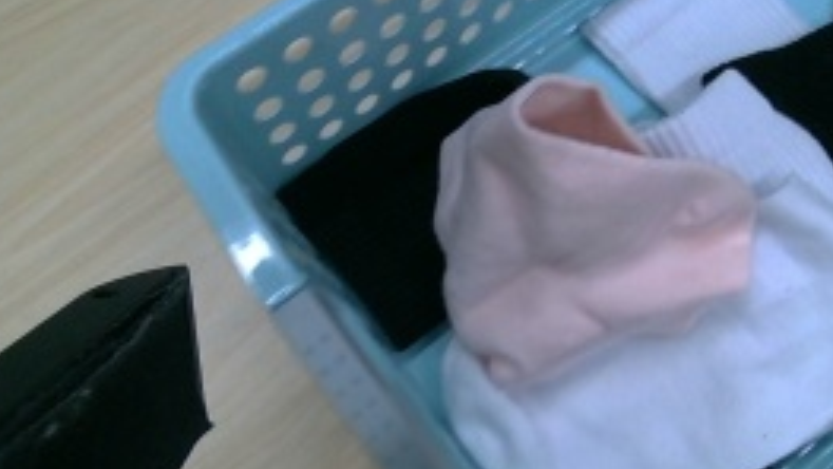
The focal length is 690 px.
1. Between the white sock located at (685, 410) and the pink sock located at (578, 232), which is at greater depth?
I think the white sock.
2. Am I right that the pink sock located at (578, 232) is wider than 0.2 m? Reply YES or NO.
NO
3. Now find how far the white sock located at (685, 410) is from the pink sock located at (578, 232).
That's roughly 75 mm.
